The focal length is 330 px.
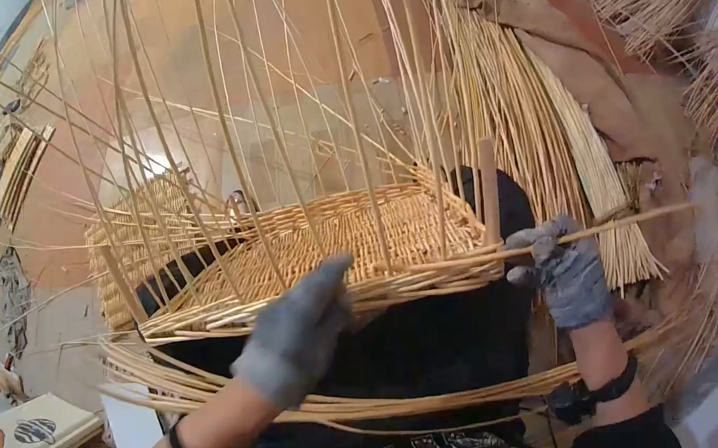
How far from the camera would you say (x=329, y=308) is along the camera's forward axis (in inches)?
9.88

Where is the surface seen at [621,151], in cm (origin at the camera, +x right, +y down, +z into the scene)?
(75.0, -19.2, 69.3)

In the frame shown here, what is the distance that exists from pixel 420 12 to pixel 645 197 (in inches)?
39.48

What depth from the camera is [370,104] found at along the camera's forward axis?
36.68 inches

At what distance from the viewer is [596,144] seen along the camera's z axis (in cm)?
76.9

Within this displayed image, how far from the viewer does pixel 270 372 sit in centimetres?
21.4

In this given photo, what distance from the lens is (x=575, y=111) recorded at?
81.3cm

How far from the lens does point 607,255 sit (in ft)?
2.323

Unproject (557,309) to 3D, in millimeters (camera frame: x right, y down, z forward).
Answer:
(198, 90, 277)

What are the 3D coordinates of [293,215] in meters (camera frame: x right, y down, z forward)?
(-0.148, -0.019, 0.729)

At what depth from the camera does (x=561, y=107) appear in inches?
33.21

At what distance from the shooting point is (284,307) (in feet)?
0.764

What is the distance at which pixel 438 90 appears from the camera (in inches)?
37.66
